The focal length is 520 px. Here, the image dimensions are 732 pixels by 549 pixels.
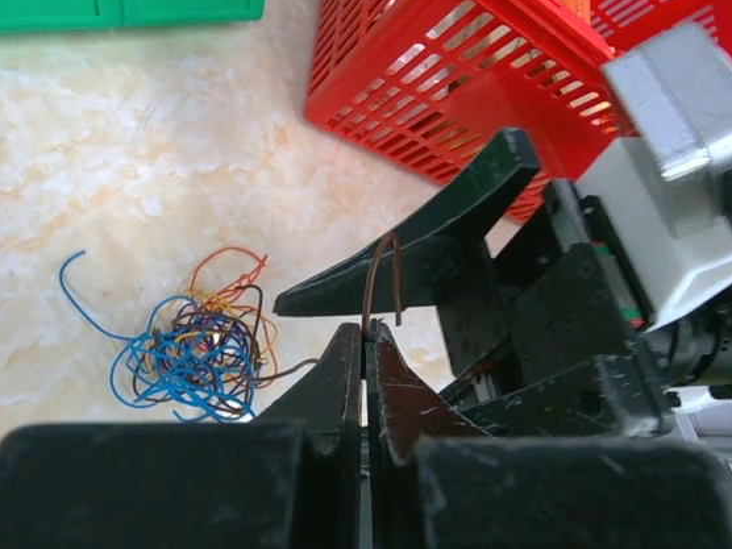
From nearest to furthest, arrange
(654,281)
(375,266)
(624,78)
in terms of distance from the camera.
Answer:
(624,78) → (654,281) → (375,266)

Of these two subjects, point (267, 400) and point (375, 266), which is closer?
point (375, 266)

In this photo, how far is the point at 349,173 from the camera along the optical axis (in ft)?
1.604

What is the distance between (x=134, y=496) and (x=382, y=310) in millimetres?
213

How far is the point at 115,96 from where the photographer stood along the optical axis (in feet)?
1.223

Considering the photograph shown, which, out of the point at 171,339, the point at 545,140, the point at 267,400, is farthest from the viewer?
the point at 545,140

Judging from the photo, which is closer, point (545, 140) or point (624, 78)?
point (624, 78)

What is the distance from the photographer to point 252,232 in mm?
416

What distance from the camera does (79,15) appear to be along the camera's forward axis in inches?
13.40

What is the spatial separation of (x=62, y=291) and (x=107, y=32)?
200 millimetres

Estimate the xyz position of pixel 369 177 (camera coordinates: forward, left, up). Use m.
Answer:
(0.503, -0.003, 0.095)

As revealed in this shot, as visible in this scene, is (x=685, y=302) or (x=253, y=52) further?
(x=253, y=52)

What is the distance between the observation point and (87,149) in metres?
0.354

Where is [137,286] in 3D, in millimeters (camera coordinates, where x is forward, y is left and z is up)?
(355, 159, -8)

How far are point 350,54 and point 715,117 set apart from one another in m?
0.311

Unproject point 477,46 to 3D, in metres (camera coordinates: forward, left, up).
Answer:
(0.345, -0.075, 0.154)

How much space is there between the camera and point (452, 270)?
0.743 feet

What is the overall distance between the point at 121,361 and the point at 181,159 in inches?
6.18

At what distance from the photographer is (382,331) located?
0.134 meters

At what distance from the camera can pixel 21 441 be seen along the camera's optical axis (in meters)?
0.034

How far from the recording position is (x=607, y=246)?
0.165m

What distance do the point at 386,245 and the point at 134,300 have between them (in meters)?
0.226

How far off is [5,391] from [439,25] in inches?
13.75
